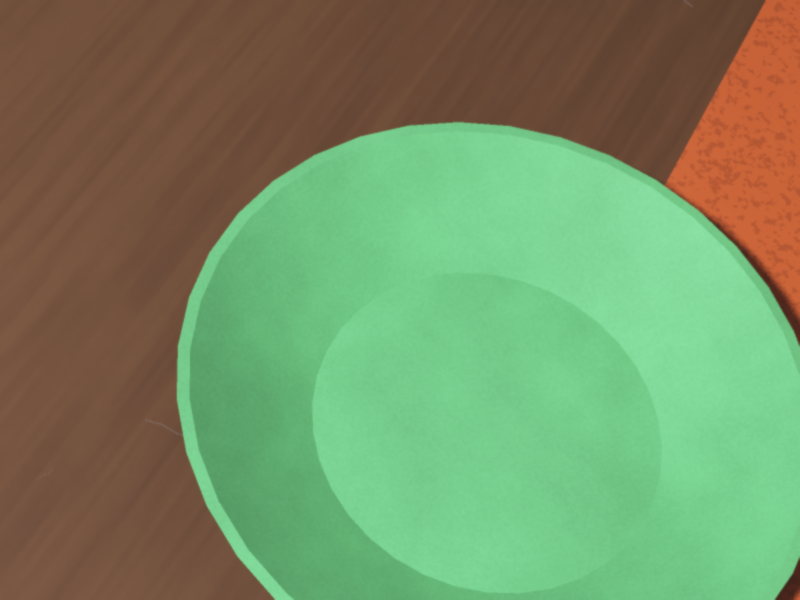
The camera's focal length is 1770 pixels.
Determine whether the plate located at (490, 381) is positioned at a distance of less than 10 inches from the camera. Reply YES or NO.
NO
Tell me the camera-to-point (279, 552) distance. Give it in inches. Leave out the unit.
16.3
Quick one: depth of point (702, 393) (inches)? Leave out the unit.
18.5
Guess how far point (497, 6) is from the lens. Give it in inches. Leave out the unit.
21.4
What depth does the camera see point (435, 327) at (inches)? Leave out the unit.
18.6
